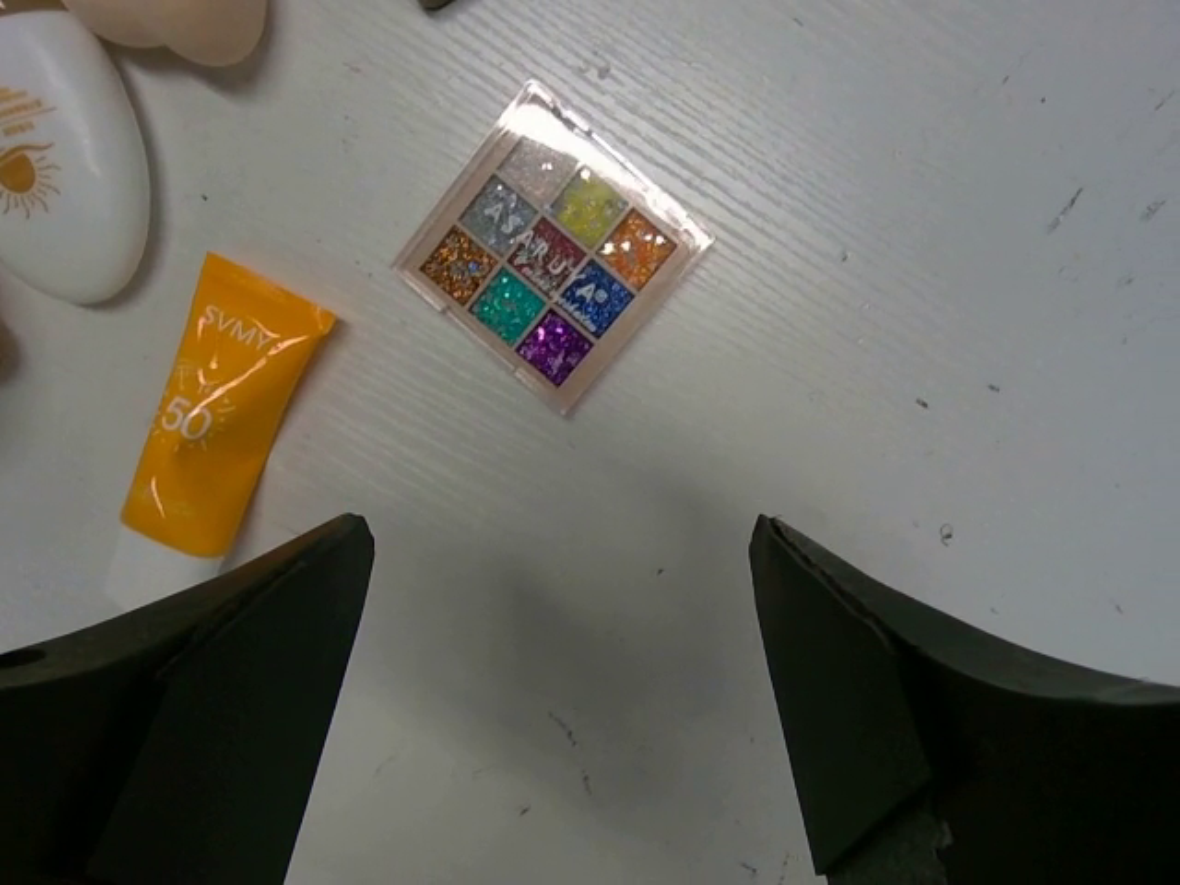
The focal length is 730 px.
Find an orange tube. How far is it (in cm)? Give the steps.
Position in the image: (212, 415)
Endpoints: (154, 422), (263, 471)
Span in pixels = sqrt((263 - 154)^2 + (471 - 422)^2) = 120 px
True span: about 3.6 cm
Distance from the camera = focal length * true span / span in pixels = 730 * 3.6 / 120 = 21.9 cm
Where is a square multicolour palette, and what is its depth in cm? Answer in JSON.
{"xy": [555, 246], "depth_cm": 22.0}
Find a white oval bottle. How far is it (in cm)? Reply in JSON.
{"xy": [65, 155], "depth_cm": 20.5}
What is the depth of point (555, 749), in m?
0.254
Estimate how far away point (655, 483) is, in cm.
23.4
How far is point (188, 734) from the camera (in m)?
0.083
